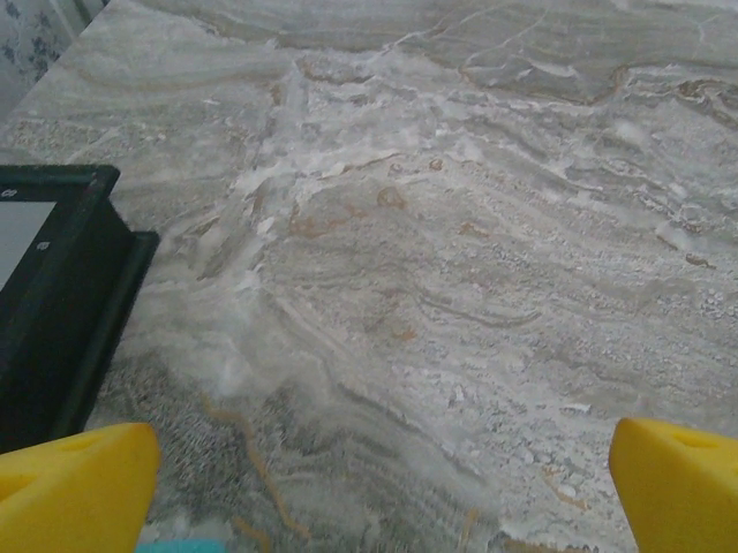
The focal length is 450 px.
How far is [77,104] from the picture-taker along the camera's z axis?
0.279 metres

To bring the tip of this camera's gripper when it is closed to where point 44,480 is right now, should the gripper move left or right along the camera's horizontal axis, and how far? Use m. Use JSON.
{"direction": "left", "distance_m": 0.051}

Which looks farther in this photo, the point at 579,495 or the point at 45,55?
the point at 45,55

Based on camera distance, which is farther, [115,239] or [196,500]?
[115,239]

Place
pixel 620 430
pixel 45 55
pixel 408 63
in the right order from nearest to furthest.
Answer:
pixel 620 430, pixel 408 63, pixel 45 55

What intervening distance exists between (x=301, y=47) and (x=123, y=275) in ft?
0.678

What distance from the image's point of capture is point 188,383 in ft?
0.553

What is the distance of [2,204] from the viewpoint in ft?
0.542

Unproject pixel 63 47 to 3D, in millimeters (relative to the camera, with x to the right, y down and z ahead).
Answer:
(-265, -196, 382)

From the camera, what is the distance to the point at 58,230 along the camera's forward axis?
158mm

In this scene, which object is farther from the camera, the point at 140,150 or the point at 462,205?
the point at 140,150

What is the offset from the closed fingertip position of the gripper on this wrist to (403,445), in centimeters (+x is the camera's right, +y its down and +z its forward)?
(0.8, 2.2, 6.0)

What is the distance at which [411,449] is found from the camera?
152 millimetres

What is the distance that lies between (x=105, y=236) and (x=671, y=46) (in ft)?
1.162

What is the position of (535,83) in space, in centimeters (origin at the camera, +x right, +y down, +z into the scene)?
(9.9, -12.0, 27.7)

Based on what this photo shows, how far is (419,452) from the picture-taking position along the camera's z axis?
15.2cm

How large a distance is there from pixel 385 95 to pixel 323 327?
0.163 m

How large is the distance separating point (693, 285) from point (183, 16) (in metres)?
0.378

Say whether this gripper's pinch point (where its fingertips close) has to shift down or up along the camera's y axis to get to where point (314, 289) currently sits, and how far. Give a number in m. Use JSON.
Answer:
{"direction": "up", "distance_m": 0.030}

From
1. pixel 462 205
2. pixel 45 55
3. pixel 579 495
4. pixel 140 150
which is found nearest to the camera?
pixel 579 495

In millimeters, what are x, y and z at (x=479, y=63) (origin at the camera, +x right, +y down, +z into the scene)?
(68, -138, 291)

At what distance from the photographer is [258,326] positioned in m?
0.182

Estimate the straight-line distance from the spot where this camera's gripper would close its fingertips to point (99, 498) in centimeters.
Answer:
5.1

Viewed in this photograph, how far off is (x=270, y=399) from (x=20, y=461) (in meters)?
0.094

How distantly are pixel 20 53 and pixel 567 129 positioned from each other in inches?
15.62

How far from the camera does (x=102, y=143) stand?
25.5 cm

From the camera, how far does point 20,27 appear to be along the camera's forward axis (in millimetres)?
341
